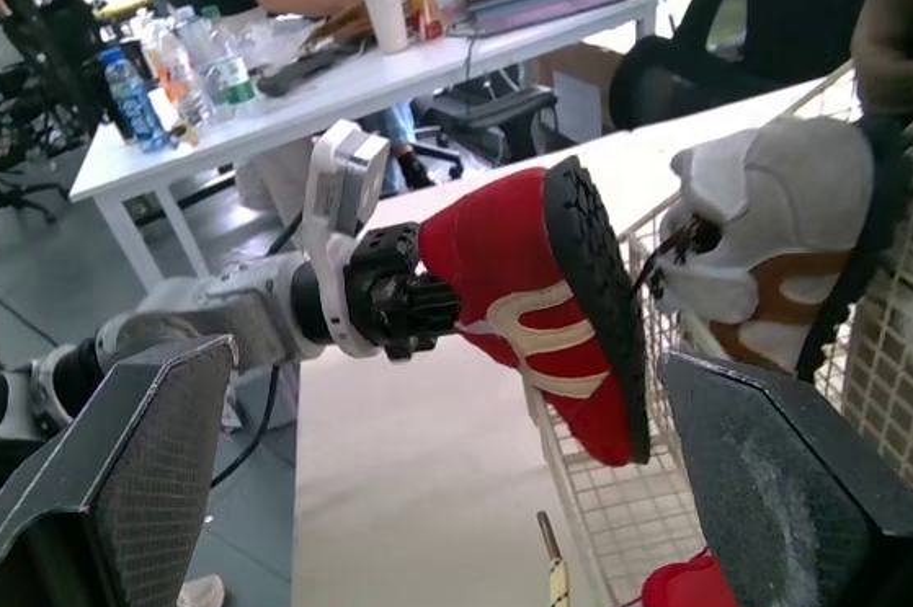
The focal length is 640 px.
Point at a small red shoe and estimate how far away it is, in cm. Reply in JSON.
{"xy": [528, 255], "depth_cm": 23.4}
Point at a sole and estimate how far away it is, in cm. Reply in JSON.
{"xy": [587, 252], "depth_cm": 22.9}
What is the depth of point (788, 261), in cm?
21.2
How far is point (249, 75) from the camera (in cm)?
126.2
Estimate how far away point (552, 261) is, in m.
0.231
